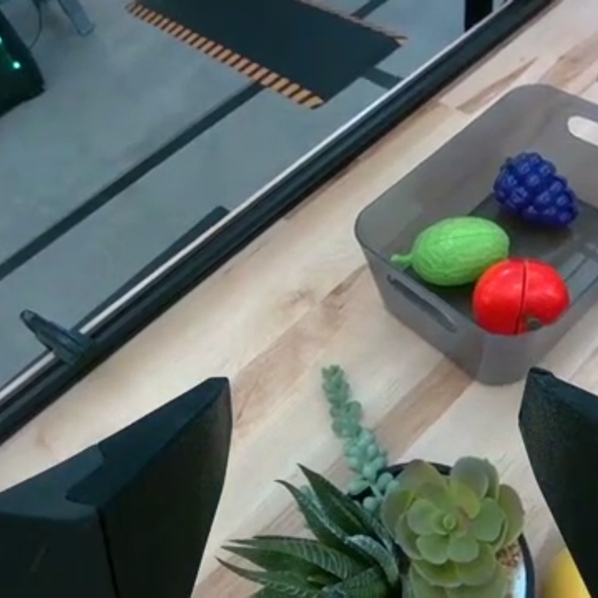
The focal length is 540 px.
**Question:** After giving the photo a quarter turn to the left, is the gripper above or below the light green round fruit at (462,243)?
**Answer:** Below.

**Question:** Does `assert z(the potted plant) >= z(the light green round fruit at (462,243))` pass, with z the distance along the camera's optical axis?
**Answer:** No.

